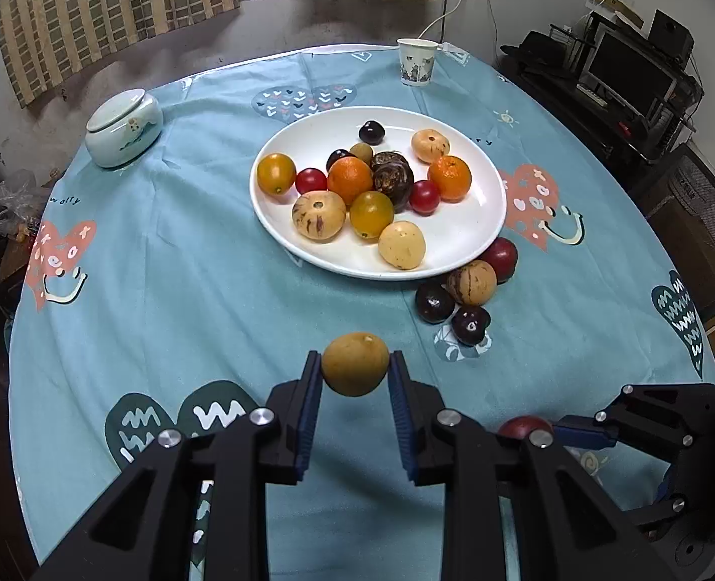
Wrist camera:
The estimated depth of the blue patterned cloth at [193, 283] from the camera is 24.7 centimetres.
The segment joining the yellow-brown fruit at [354, 370] and the blue patterned cloth at [193, 283] has a length of 20.3 centimetres.
The range from the camera to the spot at [471, 88] is 45.2 centimetres.
The camera is separated from the yellow-brown fruit at [354, 370] by 10.9 centimetres.
As the crow flies, the spot at [404, 403] to the spot at [193, 266] is 24.1 centimetres.
The camera depth at the spot at [277, 456] is 6.9 centimetres.
The spot at [96, 254] is farther from the camera than the spot at [404, 403] by 16.6 centimetres.
